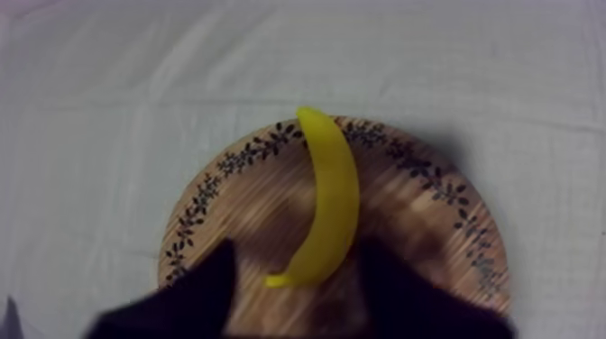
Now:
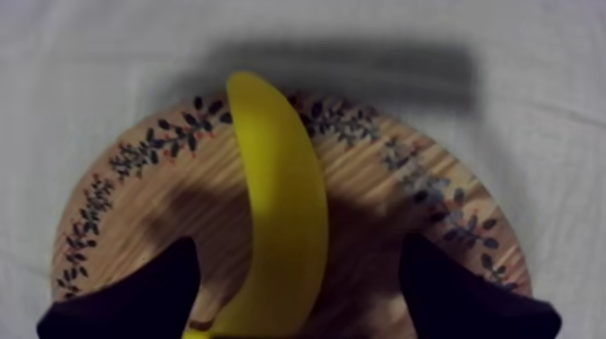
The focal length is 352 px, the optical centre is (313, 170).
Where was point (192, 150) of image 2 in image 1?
[275, 154]
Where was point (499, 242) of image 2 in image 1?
[468, 200]
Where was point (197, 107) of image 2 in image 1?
[278, 129]
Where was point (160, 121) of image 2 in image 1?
[254, 138]
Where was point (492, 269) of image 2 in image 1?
[467, 218]
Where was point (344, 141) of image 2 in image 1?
[366, 144]
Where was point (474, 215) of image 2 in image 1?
[449, 183]
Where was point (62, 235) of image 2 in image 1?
[176, 218]
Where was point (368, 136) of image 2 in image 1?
[380, 140]
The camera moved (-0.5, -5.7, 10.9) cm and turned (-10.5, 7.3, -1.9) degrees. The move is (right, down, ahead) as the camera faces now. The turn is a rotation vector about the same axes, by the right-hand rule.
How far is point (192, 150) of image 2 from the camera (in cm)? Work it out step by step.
Match in image 1: (275, 154)
Lens distortion: small
With the camera's turn undone = (275, 154) rotated by (10.5, -7.3, 1.9) degrees = (229, 85)
Shift in y = 85 - 150 = -65 px
Pixels from centre = 85 - 170 = -85 px
Depth = (focal length × move down - pixels from centre × move ahead) / shift = (352 × (-5.7) - (-85) × 10.9) / (-65) = (-2006.4 - (-926.5)) / (-65) = -1079.9 / (-65) = 16.6 cm
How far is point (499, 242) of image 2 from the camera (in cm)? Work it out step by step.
Match in image 1: (468, 200)
Lens distortion: too large to triangulate
Depth by eye ≈ 15.4 cm
